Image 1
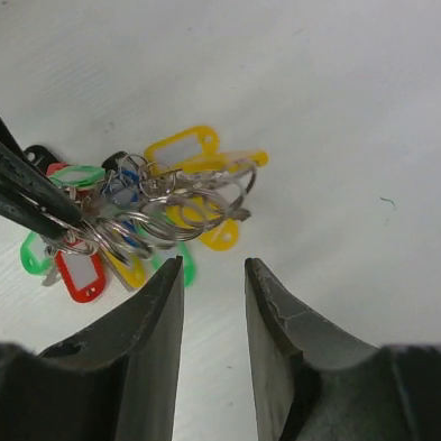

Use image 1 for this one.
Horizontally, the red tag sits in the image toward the left.
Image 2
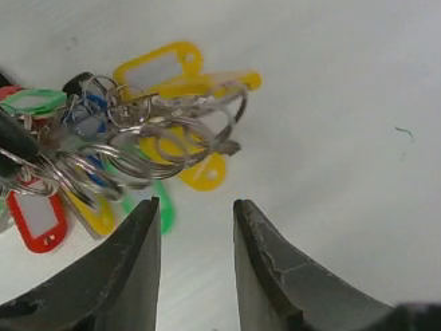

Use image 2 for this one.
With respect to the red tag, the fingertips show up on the right side of the frame.
